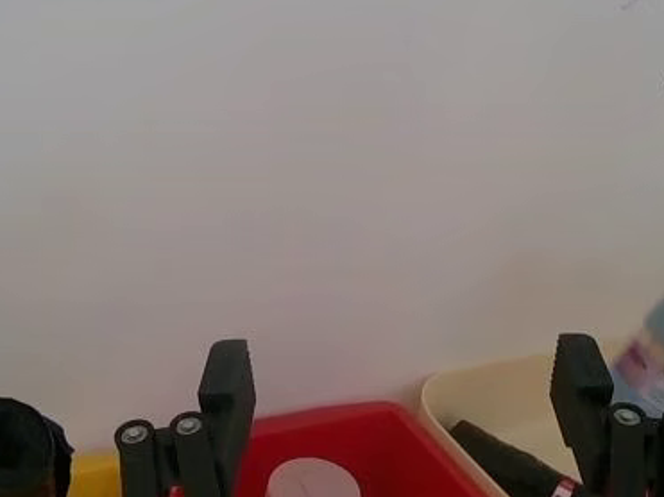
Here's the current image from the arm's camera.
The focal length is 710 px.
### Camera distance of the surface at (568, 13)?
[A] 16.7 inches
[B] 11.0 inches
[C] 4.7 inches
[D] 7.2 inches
A

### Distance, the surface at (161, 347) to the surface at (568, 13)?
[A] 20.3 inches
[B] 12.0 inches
B

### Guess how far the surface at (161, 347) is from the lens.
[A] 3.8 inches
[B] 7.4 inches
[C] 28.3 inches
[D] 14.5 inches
D

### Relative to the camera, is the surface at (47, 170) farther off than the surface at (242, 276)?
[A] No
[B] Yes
A

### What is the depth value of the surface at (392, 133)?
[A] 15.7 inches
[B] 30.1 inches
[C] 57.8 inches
A

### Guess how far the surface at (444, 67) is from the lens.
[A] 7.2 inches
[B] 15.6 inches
B

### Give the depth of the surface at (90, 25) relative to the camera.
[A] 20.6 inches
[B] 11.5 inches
B

